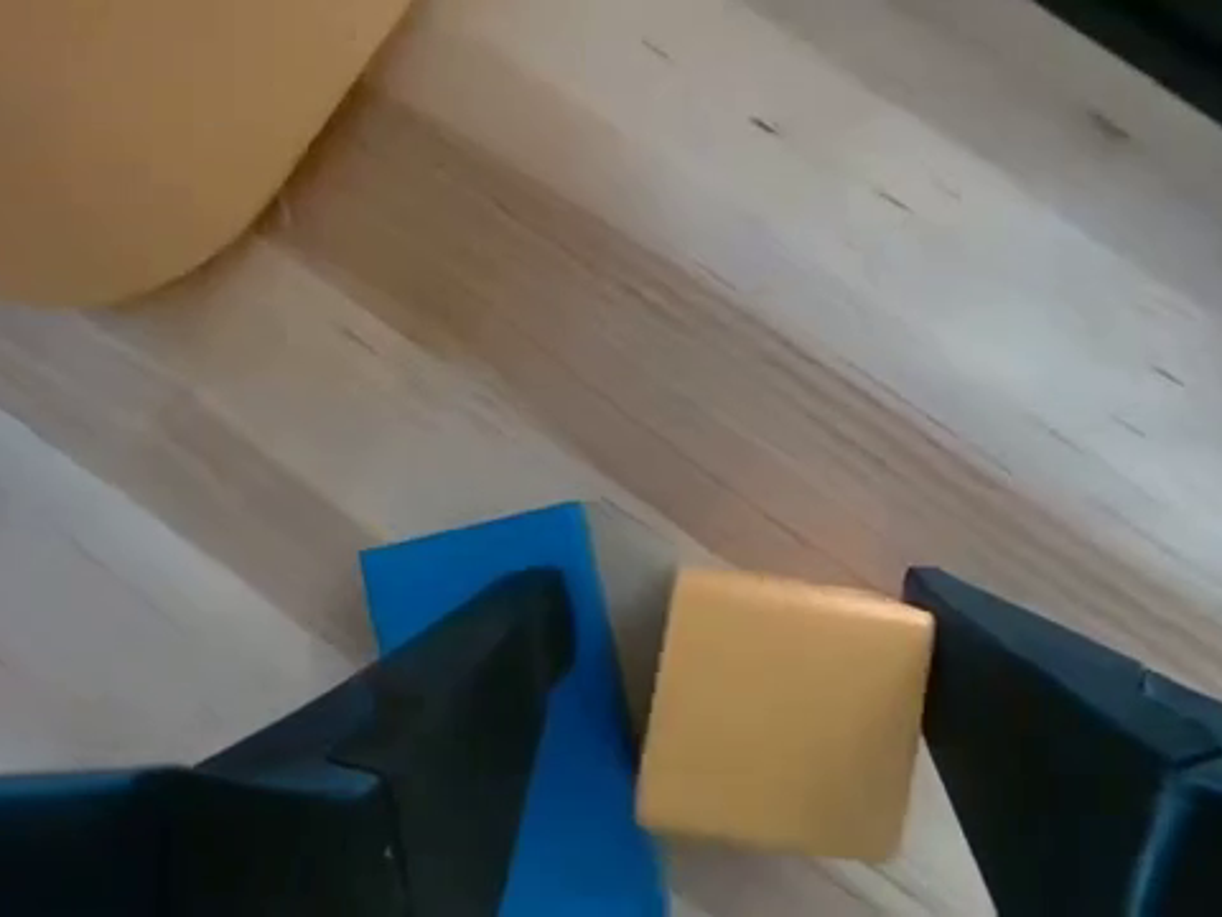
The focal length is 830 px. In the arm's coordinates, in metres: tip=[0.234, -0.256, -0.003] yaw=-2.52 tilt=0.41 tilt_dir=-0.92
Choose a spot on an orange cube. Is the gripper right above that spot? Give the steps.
Orange cube: at (782, 714)
Going straight down, the gripper lands at: (737, 599)
Gap right in the image ≈ 0.003 m
Gap up in the image ≈ -0.011 m
Image right, in the arm's axes = (cos(yaw), sin(yaw)) = (cos(-2.52), sin(-2.52)) = (-0.813, -0.582)
Image up, in the arm's axes = (-sin(yaw), cos(yaw)) = (0.582, -0.813)
Move = gap right × image right + gap up × image up = 0.003 × (-0.813, -0.582) + (-0.011) × (0.582, -0.813) = (-0.009, 0.007) m
Goal = tip + move = (0.234, -0.256) + (-0.009, 0.007) = (0.225, -0.249) m
Length of the move = √((-0.009)² + 0.007²) = 0.011 m
Lined up (within 0.02 m)? 0.011 < 0.02, so yes
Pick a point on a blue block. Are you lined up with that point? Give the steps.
Blue block: at (586, 760)
Going straight down, the gripper lands at: (737, 599)
Gap right in the image ≈ -0.020 m
Gap up in the image ≈ -0.020 m
Image right, in the arm's axes = (cos(yaw), sin(yaw)) = (cos(-2.52), sin(-2.52)) = (-0.813, -0.582)
Image up, in the arm's axes = (-sin(yaw), cos(yaw)) = (0.582, -0.813)
Move = gap right × image right + gap up × image up = -0.020 × (-0.813, -0.582) + (-0.020) × (0.582, -0.813) = (0.005, 0.028) m
Goal = tip + move = (0.234, -0.256) + (0.005, 0.028) = (0.239, -0.228) m
Length of the move = √(0.005² + 0.028²) = 0.028 m
Lined up (within 0.02 m)? 0.028 ≥ 0.02, so no
